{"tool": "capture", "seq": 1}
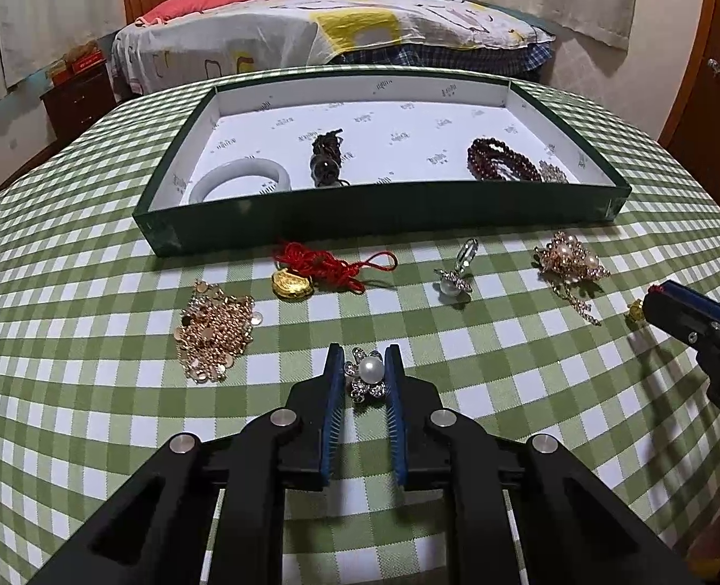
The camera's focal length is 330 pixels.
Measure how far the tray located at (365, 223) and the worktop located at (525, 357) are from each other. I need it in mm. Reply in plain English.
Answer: Straight line: 108mm.
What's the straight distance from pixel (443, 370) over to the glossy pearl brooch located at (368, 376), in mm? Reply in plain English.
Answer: My estimate is 35mm.
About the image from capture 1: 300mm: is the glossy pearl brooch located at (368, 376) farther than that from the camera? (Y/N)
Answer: N
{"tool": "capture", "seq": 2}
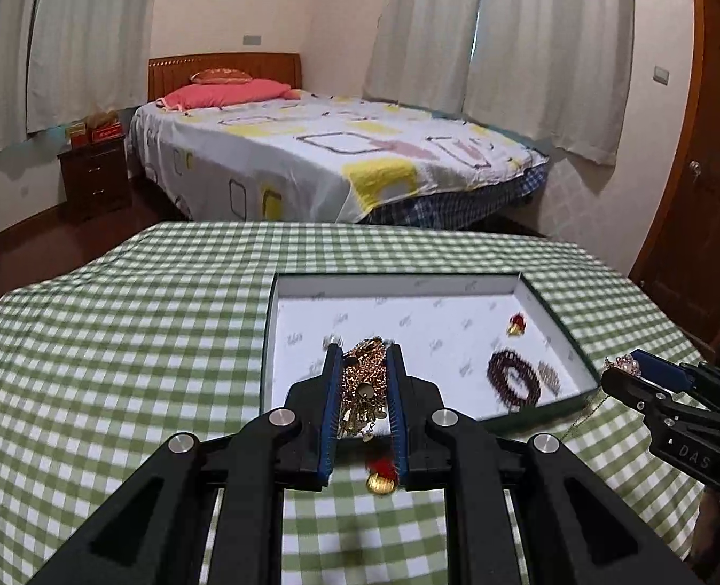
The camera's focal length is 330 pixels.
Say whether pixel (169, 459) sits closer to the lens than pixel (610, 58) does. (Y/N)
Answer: Y
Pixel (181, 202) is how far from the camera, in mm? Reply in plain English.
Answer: Estimated at 1256mm.
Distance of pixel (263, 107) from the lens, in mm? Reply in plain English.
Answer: Approximately 1588mm.
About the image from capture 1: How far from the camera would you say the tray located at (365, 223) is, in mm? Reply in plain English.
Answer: About 177mm from the camera.
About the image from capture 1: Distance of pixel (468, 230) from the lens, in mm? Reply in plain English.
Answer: I'd estimate 191mm.
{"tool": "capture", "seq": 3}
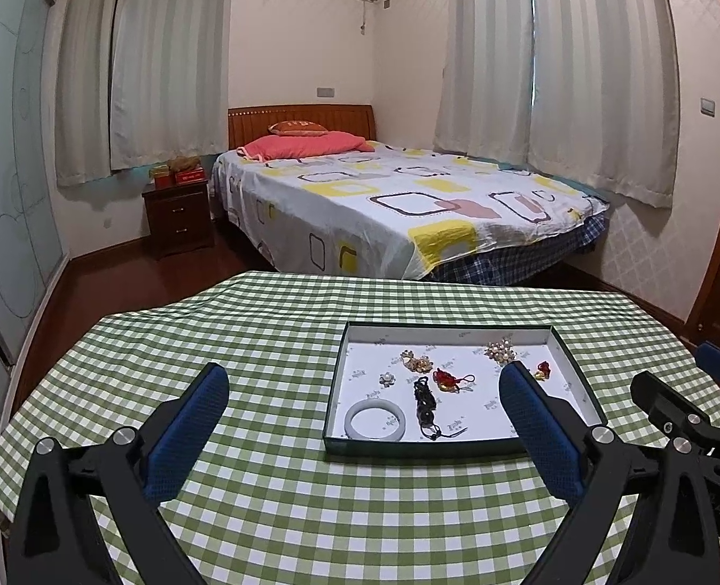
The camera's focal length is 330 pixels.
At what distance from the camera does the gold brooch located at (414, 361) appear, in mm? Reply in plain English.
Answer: Roughly 462mm.
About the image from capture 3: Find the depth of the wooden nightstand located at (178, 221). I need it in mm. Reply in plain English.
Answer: 1959mm or so.
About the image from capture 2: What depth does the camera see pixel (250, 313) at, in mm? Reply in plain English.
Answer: Estimated at 368mm.
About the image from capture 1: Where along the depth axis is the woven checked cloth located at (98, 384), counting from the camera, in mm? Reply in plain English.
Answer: Approximately 124mm.
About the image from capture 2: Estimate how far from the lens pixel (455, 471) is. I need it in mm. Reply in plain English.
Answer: Around 58mm.
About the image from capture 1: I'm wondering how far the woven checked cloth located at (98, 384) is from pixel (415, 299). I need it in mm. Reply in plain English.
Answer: Around 171mm.
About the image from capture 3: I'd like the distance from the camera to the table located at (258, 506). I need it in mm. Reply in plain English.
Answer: Looks like 265mm.
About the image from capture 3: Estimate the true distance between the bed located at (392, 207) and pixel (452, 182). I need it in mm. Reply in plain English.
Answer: 563mm
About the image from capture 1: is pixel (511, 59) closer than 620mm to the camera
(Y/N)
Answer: N
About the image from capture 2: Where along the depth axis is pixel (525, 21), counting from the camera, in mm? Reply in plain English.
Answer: Somewhere near 1128mm.
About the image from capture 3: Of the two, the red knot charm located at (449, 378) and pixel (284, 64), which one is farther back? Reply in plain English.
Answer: Probably pixel (284, 64).
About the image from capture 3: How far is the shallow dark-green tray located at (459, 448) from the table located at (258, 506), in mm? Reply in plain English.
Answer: 212mm or so.
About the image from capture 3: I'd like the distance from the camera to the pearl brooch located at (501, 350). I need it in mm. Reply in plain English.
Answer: It's about 460mm away.
